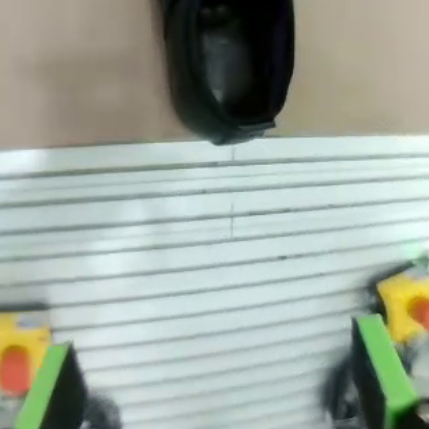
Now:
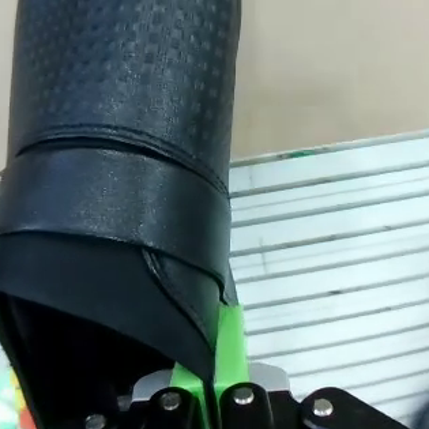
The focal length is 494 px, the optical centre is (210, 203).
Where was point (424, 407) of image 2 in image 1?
[340, 364]
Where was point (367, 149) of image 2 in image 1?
[326, 137]
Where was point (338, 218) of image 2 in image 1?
[295, 193]
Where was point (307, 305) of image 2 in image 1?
[258, 267]
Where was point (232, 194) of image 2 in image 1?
[211, 162]
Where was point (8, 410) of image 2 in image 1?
out of view
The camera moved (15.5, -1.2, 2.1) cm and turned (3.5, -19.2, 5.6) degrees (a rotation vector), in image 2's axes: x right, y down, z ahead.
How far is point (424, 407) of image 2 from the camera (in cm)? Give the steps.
Match in image 1: (340, 364)
Lens distortion: too large to triangulate
Depth by eye ≈ 53.7 cm
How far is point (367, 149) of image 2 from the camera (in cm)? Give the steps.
Match in image 1: (326, 137)
Lens distortion: too large to triangulate
Depth by eye ≈ 48.0 cm
